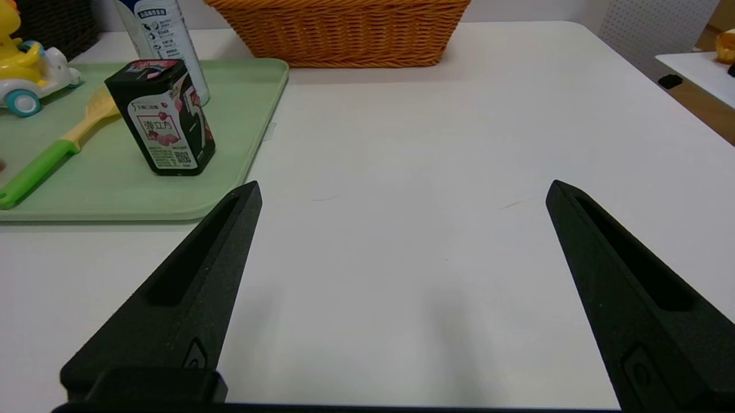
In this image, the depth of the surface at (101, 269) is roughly two hundred twenty-four millimetres.
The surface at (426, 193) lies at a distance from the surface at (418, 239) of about forty-seven millimetres.
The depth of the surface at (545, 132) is three hundred thirty-two millimetres.
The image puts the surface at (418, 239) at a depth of two hundred thirty-seven millimetres.
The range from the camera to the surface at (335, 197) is two hundred seventy millimetres.
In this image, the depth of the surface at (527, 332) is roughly one hundred eighty-seven millimetres.
